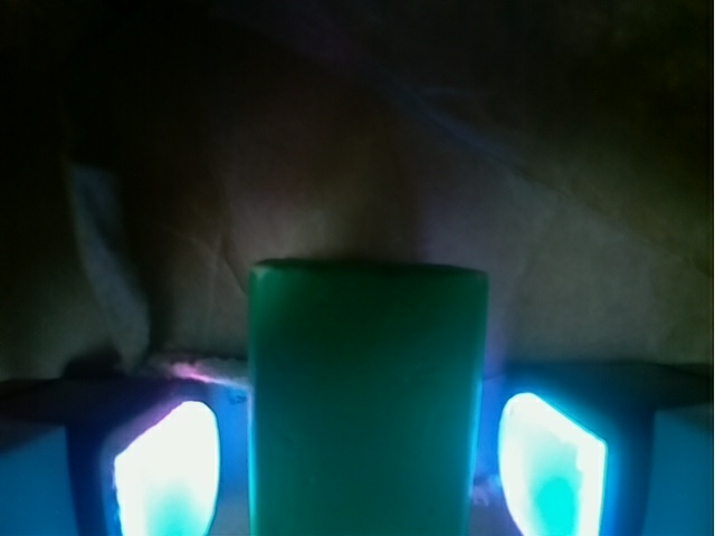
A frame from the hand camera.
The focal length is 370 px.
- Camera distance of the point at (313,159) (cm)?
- 8.1 centimetres or so.
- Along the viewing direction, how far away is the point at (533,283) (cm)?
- Roughly 8.0 centimetres from the viewpoint.
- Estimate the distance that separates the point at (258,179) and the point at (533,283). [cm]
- ~6.5 centimetres
